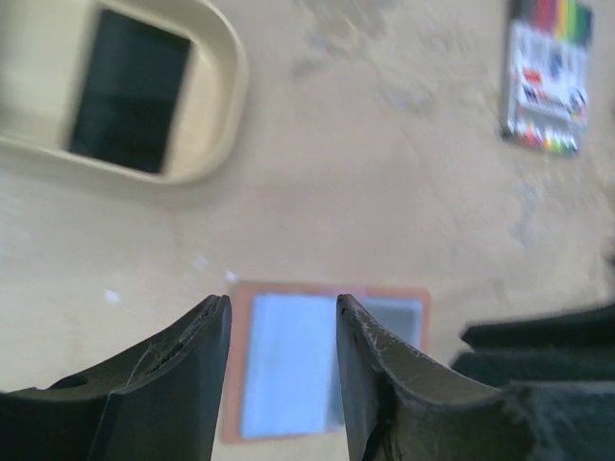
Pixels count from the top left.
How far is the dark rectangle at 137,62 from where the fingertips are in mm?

178

